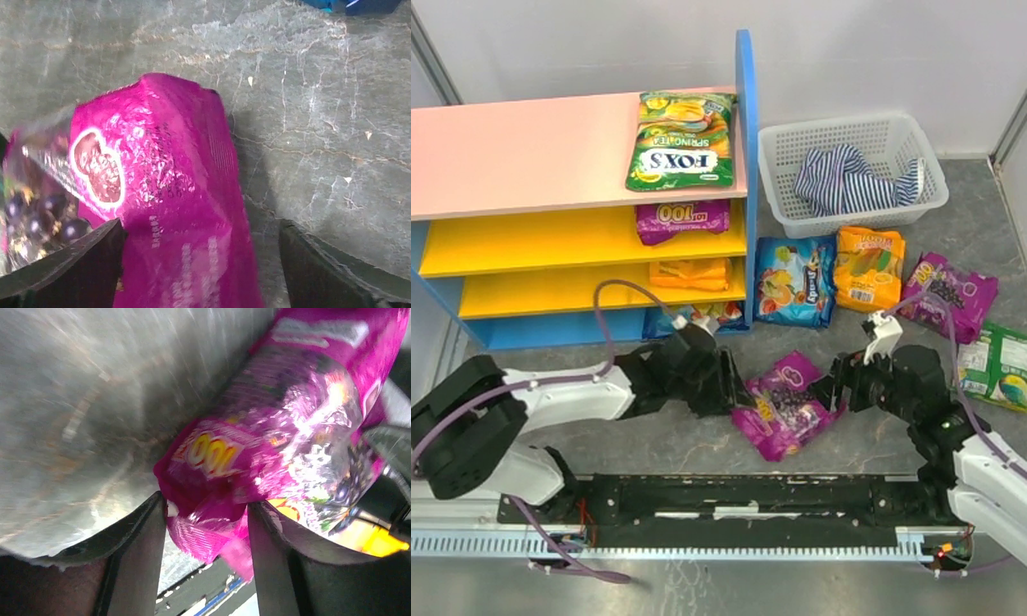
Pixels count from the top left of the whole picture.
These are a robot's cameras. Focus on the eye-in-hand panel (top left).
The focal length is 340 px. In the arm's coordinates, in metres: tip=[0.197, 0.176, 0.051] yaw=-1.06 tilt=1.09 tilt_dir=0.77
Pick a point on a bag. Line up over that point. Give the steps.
Bag: at (163, 195)
Going straight down, the gripper lands at: (200, 226)
Gap right in the image ≈ -0.005 m
Gap up in the image ≈ 0.012 m
Image right, in the arm's axes = (cos(yaw), sin(yaw)) = (cos(-1.06), sin(-1.06)) = (0.489, -0.872)
Image up, in the arm's axes = (-sin(yaw), cos(yaw)) = (0.872, 0.489)
Move = gap right × image right + gap up × image up = -0.005 × (0.489, -0.872) + 0.012 × (0.872, 0.489) = (0.008, 0.010) m
New position = tip + move = (0.197, 0.176) + (0.008, 0.010) = (0.205, 0.186) m
Length of the move = √(0.008² + 0.010²) = 0.013 m
Lined up to begin with (within 0.02 m)? 0.013 < 0.02, so yes
